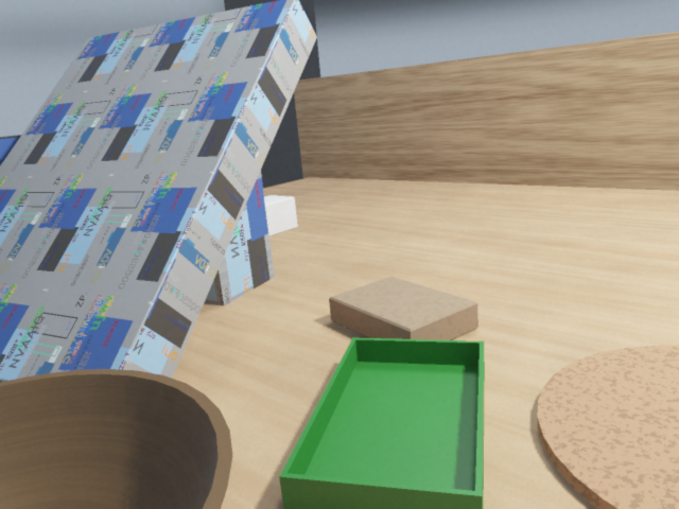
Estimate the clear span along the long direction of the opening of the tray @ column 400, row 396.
79 millimetres.
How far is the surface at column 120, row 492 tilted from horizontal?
44 deg.
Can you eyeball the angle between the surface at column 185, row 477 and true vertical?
37 deg.
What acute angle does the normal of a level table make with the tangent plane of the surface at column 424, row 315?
90 deg.
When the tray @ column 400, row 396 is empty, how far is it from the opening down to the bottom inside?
9 millimetres.
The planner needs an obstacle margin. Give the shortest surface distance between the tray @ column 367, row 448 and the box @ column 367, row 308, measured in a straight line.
5 millimetres.
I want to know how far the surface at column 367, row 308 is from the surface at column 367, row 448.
84 millimetres.
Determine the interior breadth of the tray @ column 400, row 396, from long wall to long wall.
47 millimetres.
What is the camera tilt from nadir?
74 deg.
